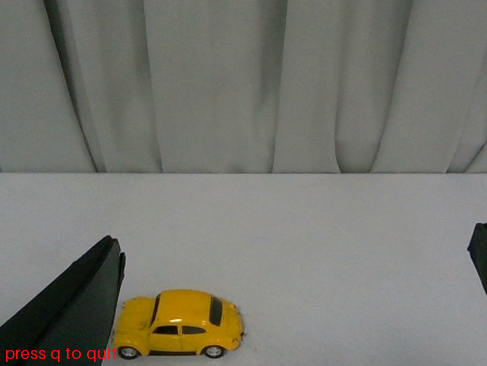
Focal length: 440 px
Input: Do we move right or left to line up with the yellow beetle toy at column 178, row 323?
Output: left
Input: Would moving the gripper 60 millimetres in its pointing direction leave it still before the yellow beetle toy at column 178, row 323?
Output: yep
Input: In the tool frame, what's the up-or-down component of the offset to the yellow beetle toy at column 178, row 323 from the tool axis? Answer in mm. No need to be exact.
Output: 215 down
